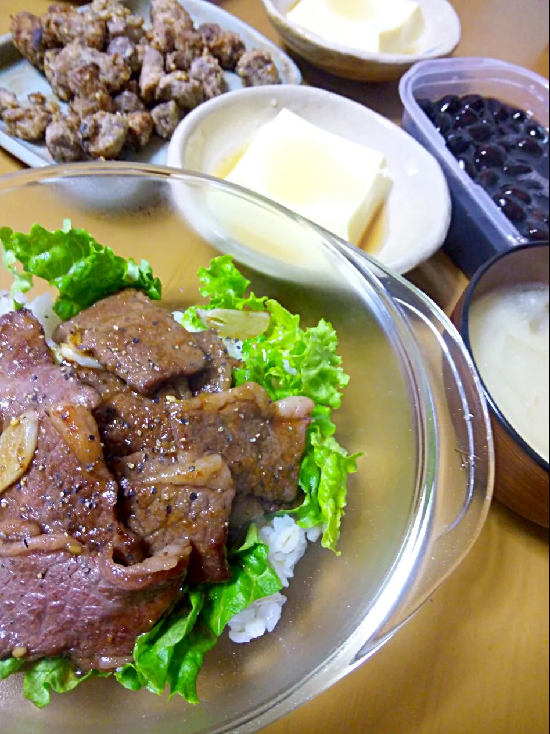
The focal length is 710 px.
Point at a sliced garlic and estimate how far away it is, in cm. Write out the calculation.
Pixel: (235, 322)
Edges: (200, 318), (268, 325)
Size in pixels = √((268 - 200)² + (325 - 318)²) = 68 px
Physical size ≈ 2.9 cm
Depth = focal length × physical size / size in pixels = 710 × 2.9 / 68 = 30.3 cm
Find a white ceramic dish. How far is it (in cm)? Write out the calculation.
Pixel: (348, 120)
Edges: (198, 107), (449, 212)
Size in pixels = √((449 - 198)² + (212 - 107)²) = 272 px
Physical size ≈ 14.2 cm
Depth = focal length × physical size / size in pixels = 710 × 14.2 / 272 = 37.1 cm
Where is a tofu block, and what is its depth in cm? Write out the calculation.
Pixel: (315, 175)
Edges: (248, 145), (380, 203)
Size in pixels = √((380 - 248)² + (203 - 145)²) = 144 px
Physical size ≈ 7.2 cm
Depth = focal length × physical size / size in pixels = 710 × 7.2 / 144 = 35.5 cm
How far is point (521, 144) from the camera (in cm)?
40.4
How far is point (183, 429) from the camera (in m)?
0.25
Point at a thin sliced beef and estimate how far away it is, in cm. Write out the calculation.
Pixel: (135, 340)
Edges: (73, 318), (202, 368)
Size in pixels = √((202 - 73)² + (368 - 318)²) = 138 px
Physical size ≈ 5.1 cm
Depth = focal length × physical size / size in pixels = 710 × 5.1 / 138 = 26.2 cm
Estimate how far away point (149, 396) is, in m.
0.26
